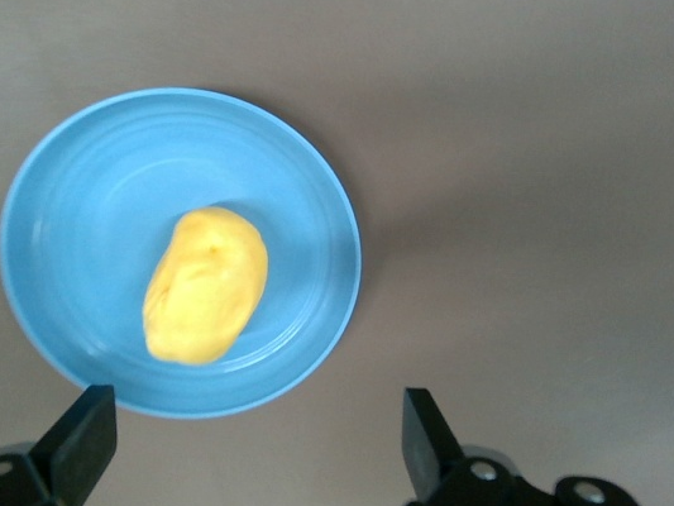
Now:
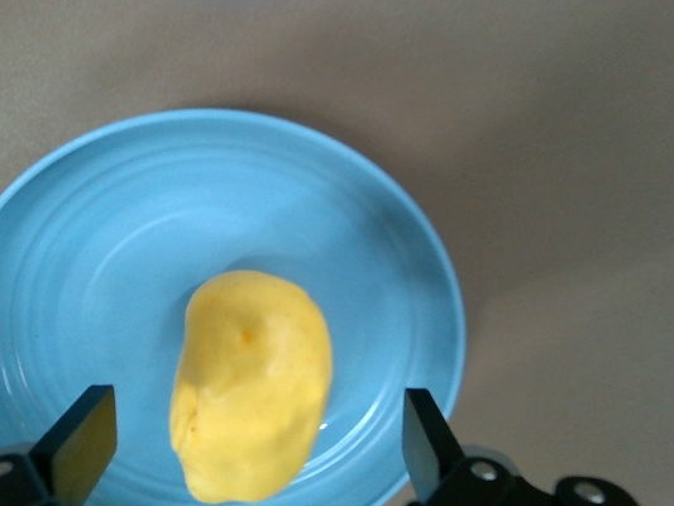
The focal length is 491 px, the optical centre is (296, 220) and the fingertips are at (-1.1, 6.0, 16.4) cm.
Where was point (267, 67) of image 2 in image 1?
[273, 76]
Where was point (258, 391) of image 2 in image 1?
[212, 285]
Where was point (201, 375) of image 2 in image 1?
[177, 267]
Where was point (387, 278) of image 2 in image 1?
[317, 248]
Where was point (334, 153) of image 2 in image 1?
[302, 147]
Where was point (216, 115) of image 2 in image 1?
[231, 101]
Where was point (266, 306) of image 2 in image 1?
[231, 233]
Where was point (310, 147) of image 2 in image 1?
[288, 139]
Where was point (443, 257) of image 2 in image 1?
[356, 242]
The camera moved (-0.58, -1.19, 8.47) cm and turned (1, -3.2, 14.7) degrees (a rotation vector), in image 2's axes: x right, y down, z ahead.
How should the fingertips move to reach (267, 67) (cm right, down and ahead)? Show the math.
Match in image 1: (273, 76)
Lens distortion: small
With the camera's turn undone = (273, 76) rotated by (-1, 3.2, -14.7) degrees = (266, 93)
Disparity in y = 93 − 67 = 26 px
Pixels from centre = 93 − 220 = -127 px
Depth = (focal length × move down − pixels from centre × move ahead) ÷ disparity = (491 × (-1.19) − (-127) × 8.47) ÷ 26 = (-584.29 − (-1075.69)) ÷ 26 = 491.4 ÷ 26 = 18.9 cm
Right of the camera = (x − centre x) × depth ÷ focal length = (267 − 296) × 18.9 ÷ 491 = -1.1 cm
Down from the camera = (y − centre y) × depth ÷ focal length = (67 − 220) × 18.9 ÷ 491 = -5.9 cm
From the fingertips = (right, down, depth) − fingertips = (-1.1, -5.9, 18.9) − (-1.1, 6.0, 16.4) = (0.0, -11.9, 2.5) cm
Between the fingers? no
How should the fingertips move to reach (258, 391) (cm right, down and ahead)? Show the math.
Match in image 1: (212, 285)
Lens distortion: small
With the camera's turn undone = (212, 285) rotated by (-1, 3.2, -14.7) degrees = (260, 309)
Disparity in y = 309 − 391 = -82 px
Pixels from centre = 309 − 220 = 89 px
Depth = (focal length × move down − pixels from centre × move ahead) ÷ disparity = (491 × (-1.19) − 89 × 8.47) ÷ (-82) = (-584.29 − 753.83) ÷ (-82) = -1338.12 ÷ (-82) = 16.3 cm
Right of the camera = (x − centre x) × depth ÷ focal length = (258 − 296) × 16.3 ÷ 491 = -1.3 cm
Down from the camera = (y − centre y) × depth ÷ focal length = (391 − 220) × 16.3 ÷ 491 = 5.7 cm
From the fingertips = (right, down, depth) − fingertips = (-1.3, 5.7, 16.3) − (-1.1, 6.0, 16.4) = (-0.2, -0.3, -0.1) cm
Between the fingers? yes
